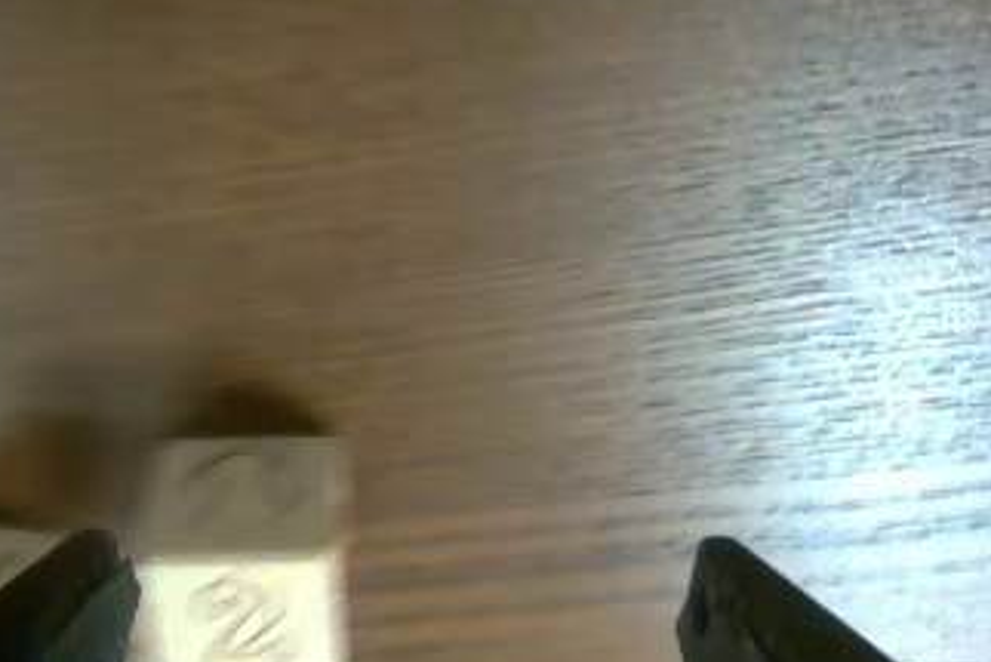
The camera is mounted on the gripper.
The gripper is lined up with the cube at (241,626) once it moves 0.03m left and 0.06m down.
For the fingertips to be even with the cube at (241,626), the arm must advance 0.05m.
